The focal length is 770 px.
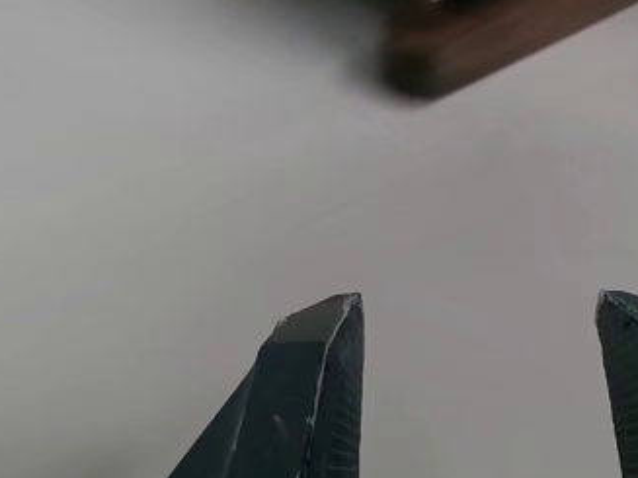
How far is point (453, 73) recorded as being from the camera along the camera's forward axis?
0.23 m

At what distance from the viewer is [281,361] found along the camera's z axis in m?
0.08

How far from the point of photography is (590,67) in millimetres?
249

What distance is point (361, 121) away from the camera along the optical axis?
228 millimetres

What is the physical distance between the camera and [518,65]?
9.81 inches

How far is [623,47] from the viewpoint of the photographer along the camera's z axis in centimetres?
25.7

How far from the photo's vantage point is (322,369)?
7.6 centimetres

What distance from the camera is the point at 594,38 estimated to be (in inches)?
10.31
